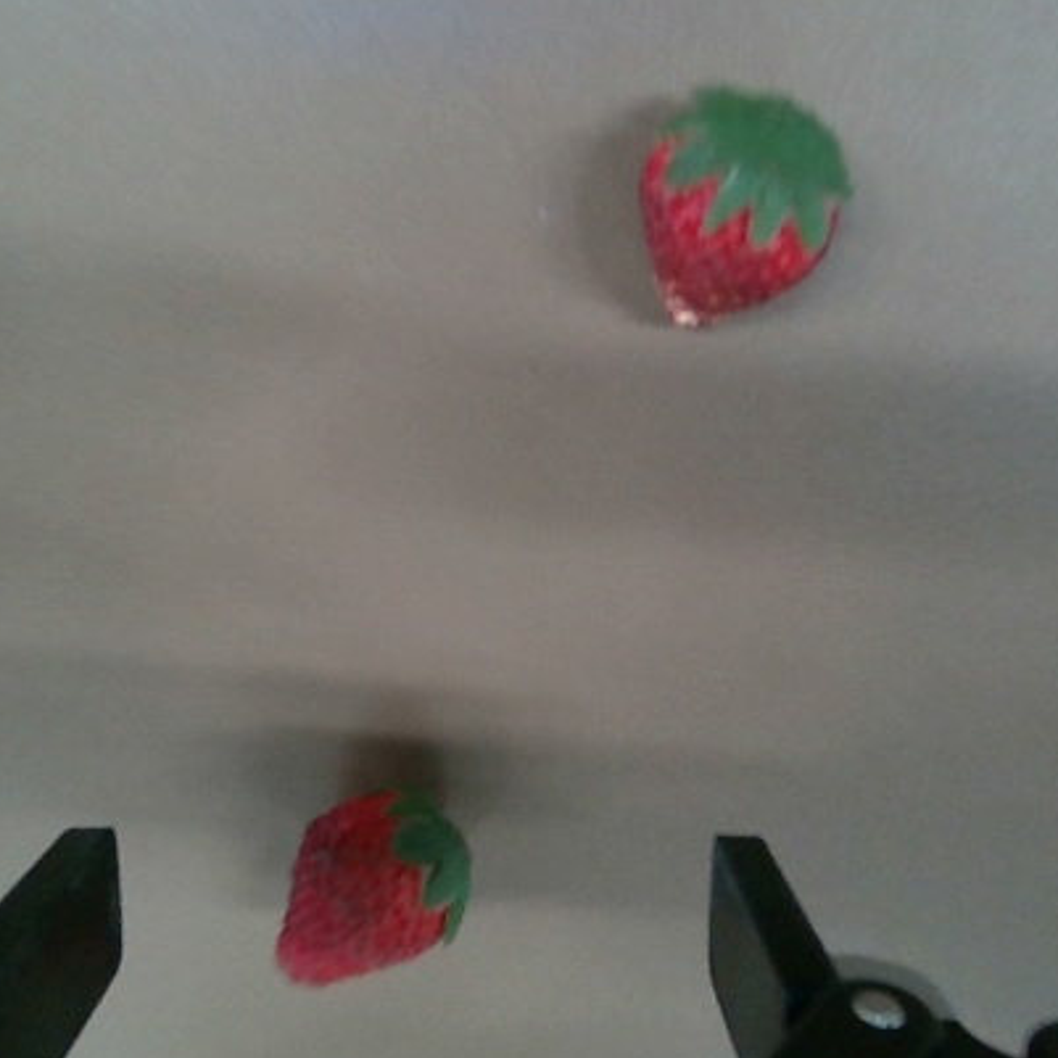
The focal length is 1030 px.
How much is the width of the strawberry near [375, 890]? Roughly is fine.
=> Around 35 mm across.
